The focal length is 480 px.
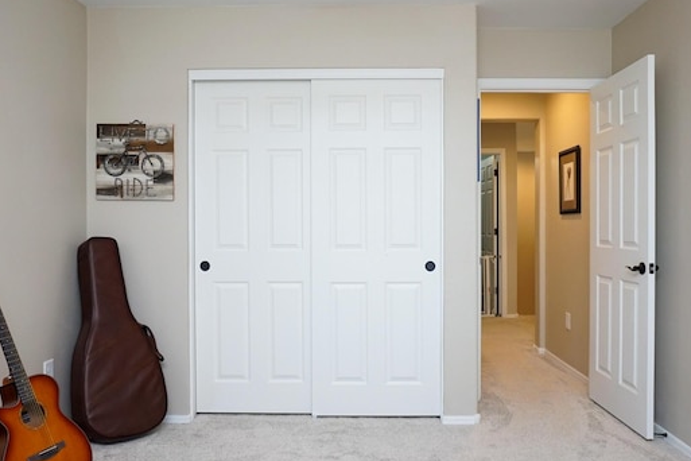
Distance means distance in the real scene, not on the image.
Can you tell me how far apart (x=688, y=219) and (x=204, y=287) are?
9.02 ft

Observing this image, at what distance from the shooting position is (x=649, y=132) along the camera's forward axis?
248cm

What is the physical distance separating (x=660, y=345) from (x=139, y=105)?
336 cm

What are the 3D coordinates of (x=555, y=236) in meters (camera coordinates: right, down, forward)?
(1.83, 0.05, 4.06)

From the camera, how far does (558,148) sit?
160 inches

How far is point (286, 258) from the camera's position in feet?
9.71

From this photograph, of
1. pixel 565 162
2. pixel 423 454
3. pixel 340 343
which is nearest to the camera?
pixel 423 454

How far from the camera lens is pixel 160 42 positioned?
9.62 feet

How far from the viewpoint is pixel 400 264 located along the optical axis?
2.89 metres

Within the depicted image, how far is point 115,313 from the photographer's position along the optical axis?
8.94 ft

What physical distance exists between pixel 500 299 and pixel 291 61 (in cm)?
475

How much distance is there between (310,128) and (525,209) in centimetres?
466

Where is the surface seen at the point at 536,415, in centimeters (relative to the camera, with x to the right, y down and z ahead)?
(118, 114, 287)

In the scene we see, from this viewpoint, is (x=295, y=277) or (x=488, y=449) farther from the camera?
(x=295, y=277)

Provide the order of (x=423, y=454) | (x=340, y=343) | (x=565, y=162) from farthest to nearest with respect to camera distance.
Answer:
(x=565, y=162)
(x=340, y=343)
(x=423, y=454)

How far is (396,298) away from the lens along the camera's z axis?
2.89 m

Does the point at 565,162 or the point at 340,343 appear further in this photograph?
the point at 565,162

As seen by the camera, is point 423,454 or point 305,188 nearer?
point 423,454

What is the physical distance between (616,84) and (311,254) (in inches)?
82.4

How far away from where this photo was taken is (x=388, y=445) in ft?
8.25

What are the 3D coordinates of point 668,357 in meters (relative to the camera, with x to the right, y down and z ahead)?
(1.79, 0.71, 2.55)

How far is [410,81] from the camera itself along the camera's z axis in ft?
9.41

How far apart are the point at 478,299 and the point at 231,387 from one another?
64.4 inches
